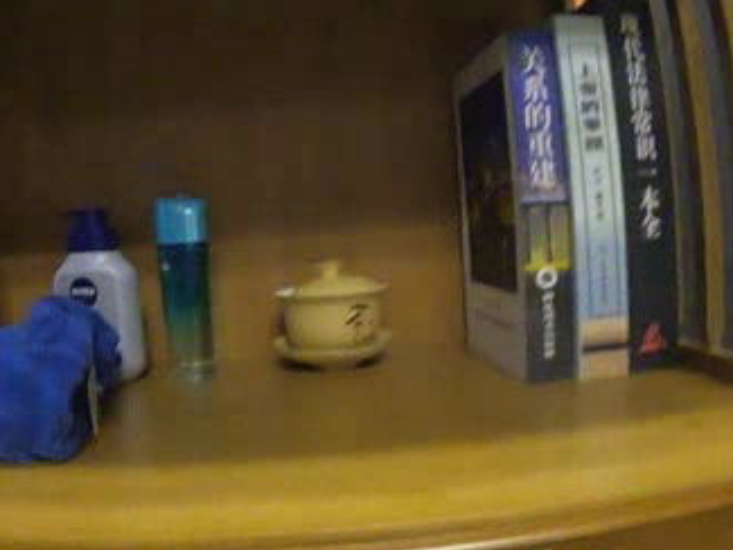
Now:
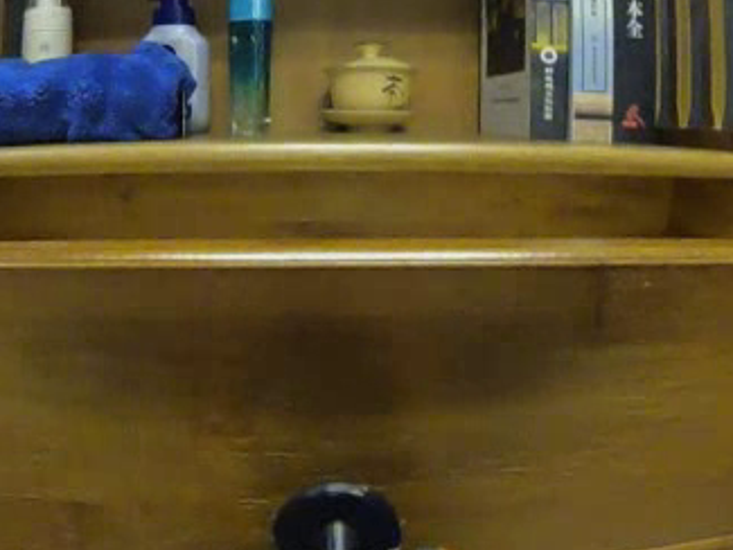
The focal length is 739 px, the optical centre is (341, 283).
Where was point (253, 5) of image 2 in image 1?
[185, 223]
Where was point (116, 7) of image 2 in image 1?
[30, 217]
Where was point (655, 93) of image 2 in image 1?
[678, 302]
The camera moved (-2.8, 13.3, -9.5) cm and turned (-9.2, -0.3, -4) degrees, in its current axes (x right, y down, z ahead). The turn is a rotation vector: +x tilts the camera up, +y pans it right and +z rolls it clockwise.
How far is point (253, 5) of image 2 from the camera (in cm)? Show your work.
Match in image 1: (185, 223)
Lens distortion: too large to triangulate
Depth by eye: about 59.0 cm
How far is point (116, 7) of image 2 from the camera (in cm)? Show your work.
Match in image 1: (30, 217)
Lens distortion: too large to triangulate
Depth by eye: about 65.7 cm
